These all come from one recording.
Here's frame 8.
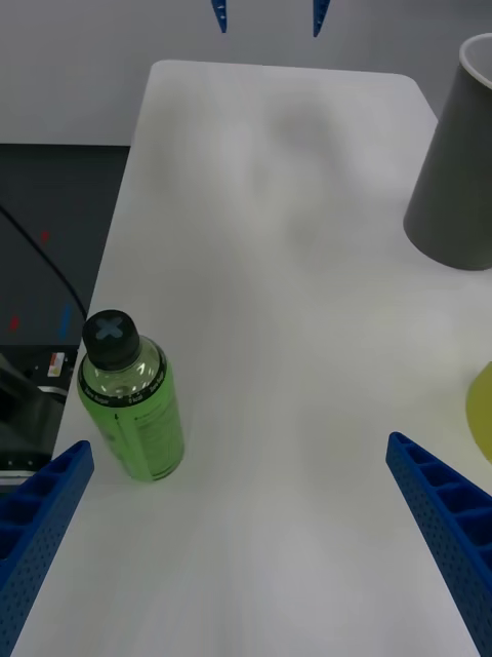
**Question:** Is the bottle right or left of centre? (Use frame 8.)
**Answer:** left

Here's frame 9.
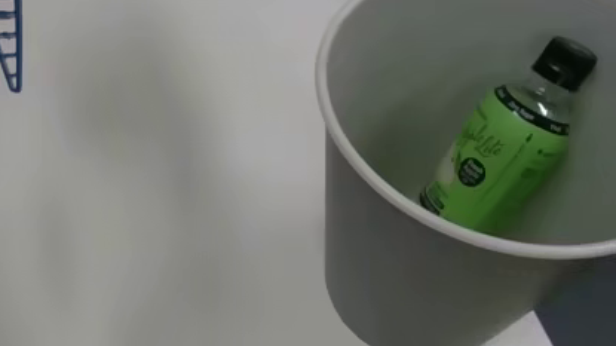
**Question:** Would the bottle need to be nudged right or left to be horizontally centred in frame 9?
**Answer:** left

